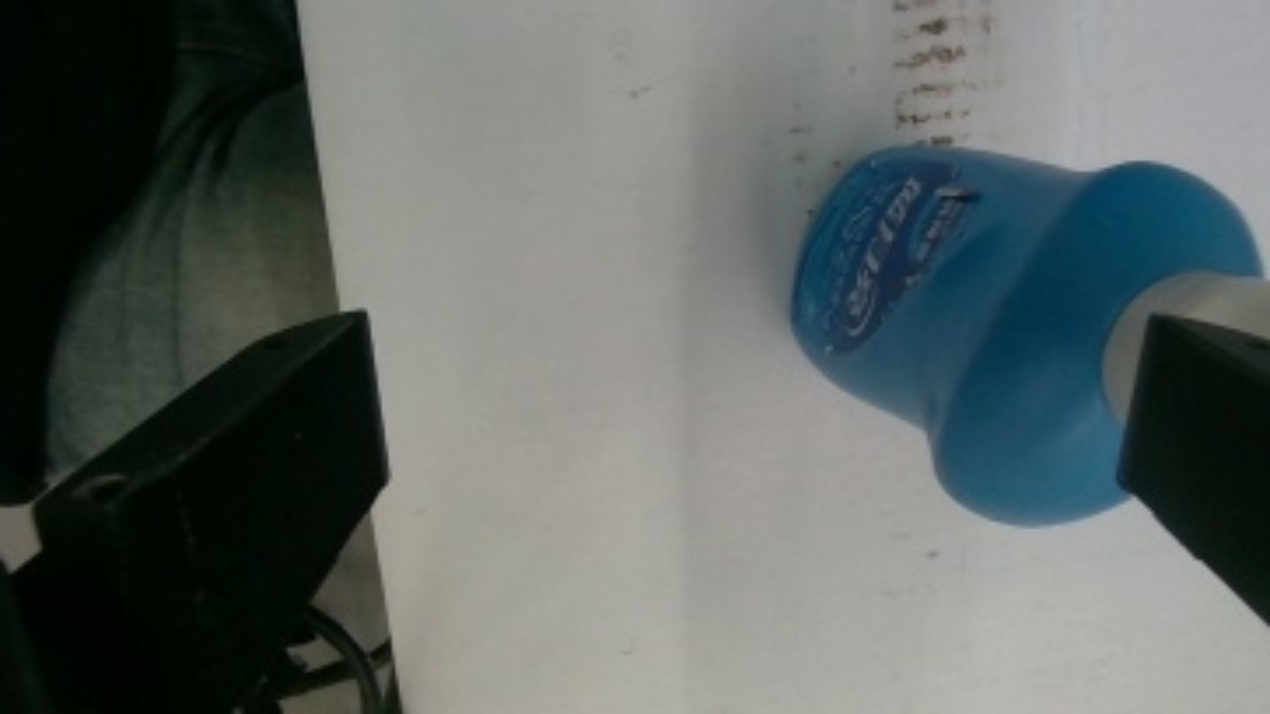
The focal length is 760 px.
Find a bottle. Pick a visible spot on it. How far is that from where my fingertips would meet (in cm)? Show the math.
Where the fingertips would meet: pixel (737, 337), depth ≈ 11.2 cm
Bottle: pixel (991, 267), depth ≈ 17.3 cm
Forward = object depth − fingertip depth = 17.3 − 11.2 = 6.1 cm
Right of the fingertips ≈ 6.3 cm
Down from the fingertips ≈ -1.2 cm
Distance = √(forward² + right² + down²) = √(6.1² + 6.3² + (-1.2)²) = 8.9 cm
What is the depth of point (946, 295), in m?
0.19
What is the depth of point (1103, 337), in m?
0.15
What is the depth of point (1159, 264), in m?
0.15
